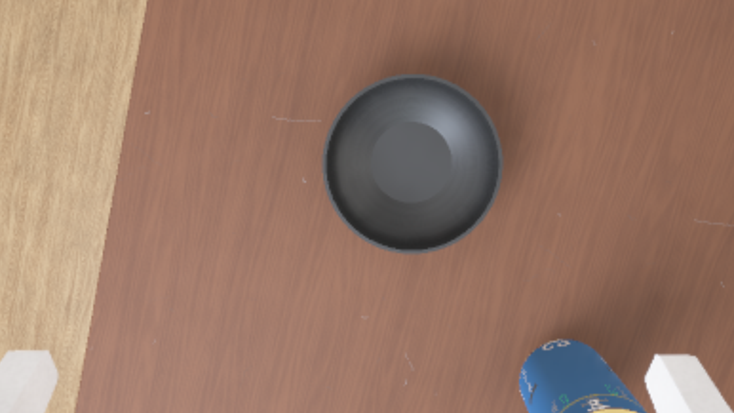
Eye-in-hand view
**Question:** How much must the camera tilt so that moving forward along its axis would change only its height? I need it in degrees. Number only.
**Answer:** 9

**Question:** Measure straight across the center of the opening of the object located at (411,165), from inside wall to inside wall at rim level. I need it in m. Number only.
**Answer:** 0.117

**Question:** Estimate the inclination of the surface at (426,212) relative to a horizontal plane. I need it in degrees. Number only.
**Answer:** 28

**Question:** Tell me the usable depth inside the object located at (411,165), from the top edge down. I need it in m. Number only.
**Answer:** 0.032

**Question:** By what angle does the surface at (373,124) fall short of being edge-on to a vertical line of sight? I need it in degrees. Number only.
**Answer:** 61

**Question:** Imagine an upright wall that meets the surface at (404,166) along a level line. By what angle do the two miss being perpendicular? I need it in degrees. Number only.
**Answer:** 0

